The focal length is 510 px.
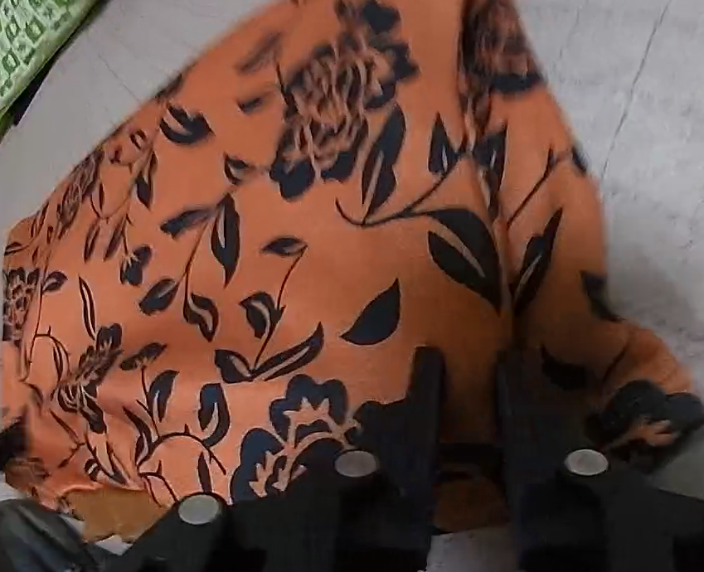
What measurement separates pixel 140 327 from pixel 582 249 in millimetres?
183

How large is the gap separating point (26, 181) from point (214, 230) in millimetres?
609

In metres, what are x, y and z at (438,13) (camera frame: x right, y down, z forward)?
(0.028, -0.098, 0.165)

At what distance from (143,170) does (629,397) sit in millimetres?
235

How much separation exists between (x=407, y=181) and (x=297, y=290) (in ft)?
0.163

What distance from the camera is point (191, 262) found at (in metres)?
0.203

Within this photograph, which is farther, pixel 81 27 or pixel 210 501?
pixel 81 27

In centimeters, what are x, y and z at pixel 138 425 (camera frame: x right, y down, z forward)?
(-9.3, 6.0, 20.0)

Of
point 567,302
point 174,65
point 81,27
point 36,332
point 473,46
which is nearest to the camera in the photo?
point 567,302

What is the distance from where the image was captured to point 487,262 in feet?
0.454

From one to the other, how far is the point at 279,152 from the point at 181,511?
14.4 cm

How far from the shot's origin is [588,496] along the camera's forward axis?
0.069 m

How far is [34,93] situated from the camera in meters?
0.781

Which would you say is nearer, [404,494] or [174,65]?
[404,494]

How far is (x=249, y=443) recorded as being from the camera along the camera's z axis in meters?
0.163

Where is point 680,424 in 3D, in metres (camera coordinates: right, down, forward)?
(0.083, 0.039, 0.111)

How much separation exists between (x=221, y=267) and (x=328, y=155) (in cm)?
5.9

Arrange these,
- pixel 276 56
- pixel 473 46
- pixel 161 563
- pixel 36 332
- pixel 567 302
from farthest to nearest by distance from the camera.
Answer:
pixel 36 332 → pixel 276 56 → pixel 473 46 → pixel 567 302 → pixel 161 563

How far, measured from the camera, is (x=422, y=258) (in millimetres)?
145

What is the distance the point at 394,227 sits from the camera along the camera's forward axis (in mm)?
152

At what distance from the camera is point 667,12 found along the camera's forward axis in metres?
0.141

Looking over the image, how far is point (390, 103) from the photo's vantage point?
16.5cm
